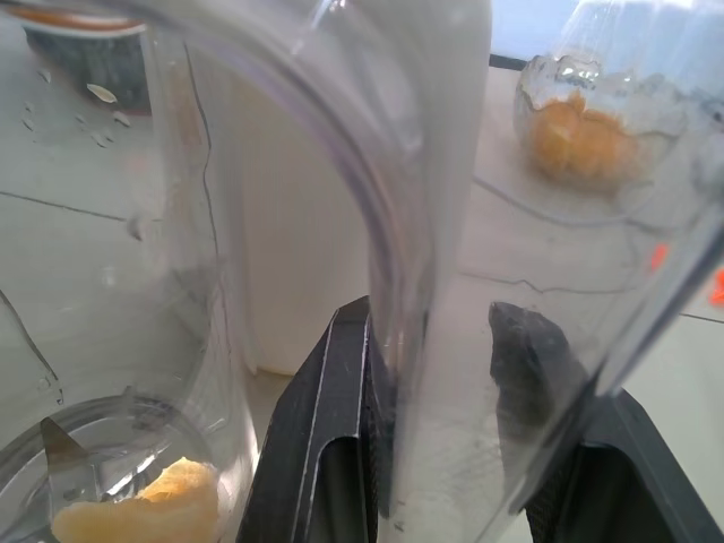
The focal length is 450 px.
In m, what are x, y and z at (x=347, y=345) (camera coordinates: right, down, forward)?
(-0.002, 0.012, 0.070)

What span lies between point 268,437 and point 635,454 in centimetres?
5.0

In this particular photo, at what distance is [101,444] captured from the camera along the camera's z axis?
0.425 feet

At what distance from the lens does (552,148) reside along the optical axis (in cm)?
30.7

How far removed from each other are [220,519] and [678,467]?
0.356ft

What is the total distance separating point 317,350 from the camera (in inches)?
2.73

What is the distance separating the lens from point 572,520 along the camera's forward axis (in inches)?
2.53

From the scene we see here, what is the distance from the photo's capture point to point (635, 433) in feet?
0.204

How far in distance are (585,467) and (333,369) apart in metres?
0.039

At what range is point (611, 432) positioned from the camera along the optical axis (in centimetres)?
6.2

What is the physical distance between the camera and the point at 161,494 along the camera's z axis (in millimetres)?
110

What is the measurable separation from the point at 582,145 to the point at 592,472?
293mm

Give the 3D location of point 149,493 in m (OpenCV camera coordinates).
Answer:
(-0.053, 0.057, 0.110)

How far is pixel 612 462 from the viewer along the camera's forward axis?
6.0cm

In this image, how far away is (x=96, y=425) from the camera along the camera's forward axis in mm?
133

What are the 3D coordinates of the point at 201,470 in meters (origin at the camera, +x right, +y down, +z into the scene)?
(-0.043, 0.055, 0.120)
